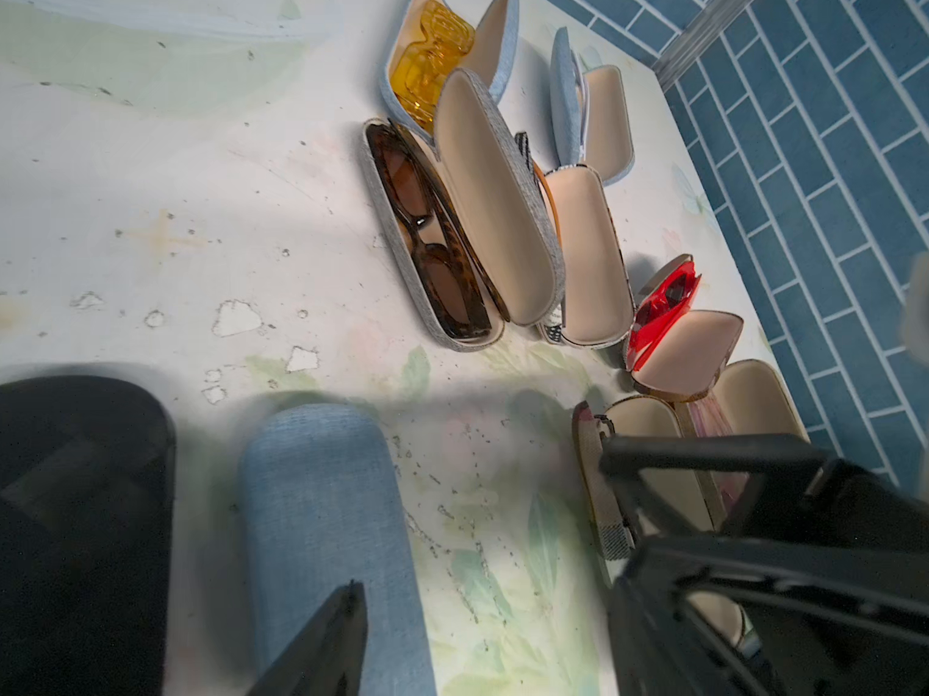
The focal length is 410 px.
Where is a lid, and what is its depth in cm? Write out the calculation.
Pixel: (502, 219)
Endpoints: (441, 92), (550, 312)
Span in the image = √((550 − 441)² + (312 − 92)²) = 246 px
Real span ≈ 15.7 cm
Depth = focal length × real span ÷ span in the image = 410 × 15.7 ÷ 246 = 26.2 cm
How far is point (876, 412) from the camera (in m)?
0.518
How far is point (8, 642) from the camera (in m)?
0.111
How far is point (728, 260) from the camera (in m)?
0.581
